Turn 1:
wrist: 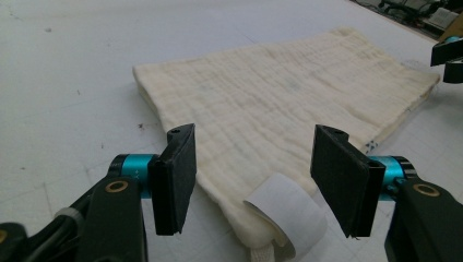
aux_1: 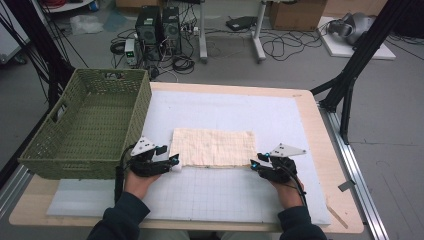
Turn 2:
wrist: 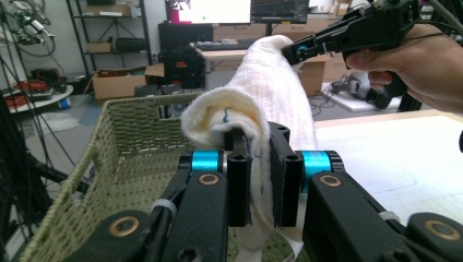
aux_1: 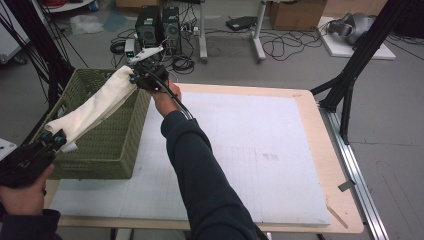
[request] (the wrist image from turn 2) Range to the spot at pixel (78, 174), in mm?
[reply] Around 248 mm.
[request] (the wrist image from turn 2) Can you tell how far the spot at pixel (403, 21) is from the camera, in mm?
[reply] Around 218 mm.
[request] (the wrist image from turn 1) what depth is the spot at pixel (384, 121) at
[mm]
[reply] Around 209 mm.
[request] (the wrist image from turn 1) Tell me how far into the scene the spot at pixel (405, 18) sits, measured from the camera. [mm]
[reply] Around 2841 mm.
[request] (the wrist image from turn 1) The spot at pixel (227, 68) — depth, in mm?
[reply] Around 210 mm.
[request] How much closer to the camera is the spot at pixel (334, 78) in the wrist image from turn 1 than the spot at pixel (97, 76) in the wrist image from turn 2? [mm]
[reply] 2251 mm.
